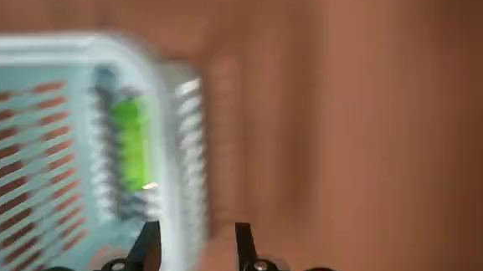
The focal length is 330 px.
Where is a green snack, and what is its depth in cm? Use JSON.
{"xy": [130, 118], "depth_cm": 39.0}
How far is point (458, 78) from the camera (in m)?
0.324
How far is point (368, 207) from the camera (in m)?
0.381
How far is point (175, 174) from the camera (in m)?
0.231
